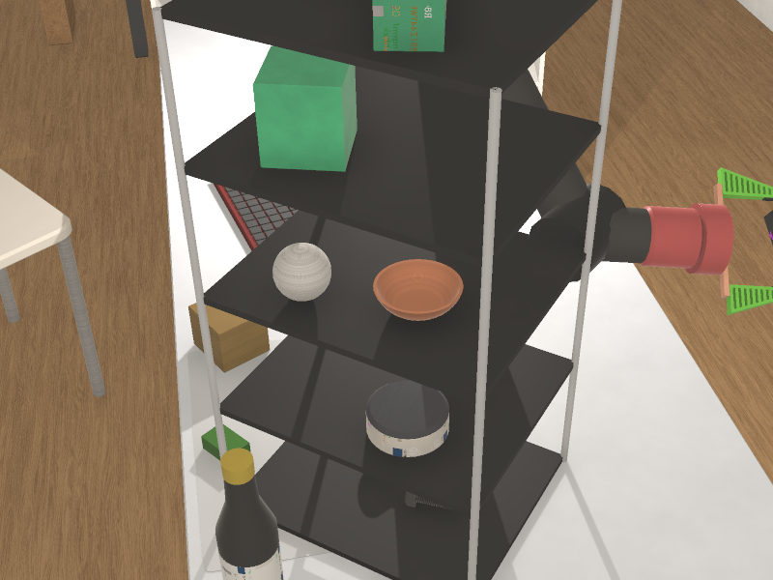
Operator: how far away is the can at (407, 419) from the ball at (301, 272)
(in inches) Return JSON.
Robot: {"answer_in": 7.5}
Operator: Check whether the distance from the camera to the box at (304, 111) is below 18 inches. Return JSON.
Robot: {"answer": false}
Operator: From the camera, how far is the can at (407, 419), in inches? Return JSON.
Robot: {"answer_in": 43.3}
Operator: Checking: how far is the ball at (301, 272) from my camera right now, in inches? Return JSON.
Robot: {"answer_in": 40.6}
